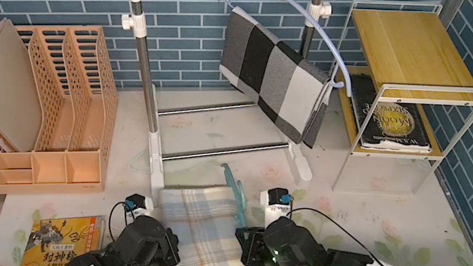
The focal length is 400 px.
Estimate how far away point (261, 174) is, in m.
1.049
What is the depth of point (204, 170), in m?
1.050
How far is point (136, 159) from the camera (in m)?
1.069
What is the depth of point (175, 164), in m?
1.063
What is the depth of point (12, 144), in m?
0.951
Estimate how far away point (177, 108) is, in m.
1.175
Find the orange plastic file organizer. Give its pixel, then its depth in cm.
(75, 110), 104.2 cm
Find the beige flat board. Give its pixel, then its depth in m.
(3, 94), 1.036 m
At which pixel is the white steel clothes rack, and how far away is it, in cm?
(155, 154), 103.2 cm
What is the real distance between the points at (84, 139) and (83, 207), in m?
0.212
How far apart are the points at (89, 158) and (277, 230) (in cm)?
54.9
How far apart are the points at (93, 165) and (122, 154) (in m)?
0.092
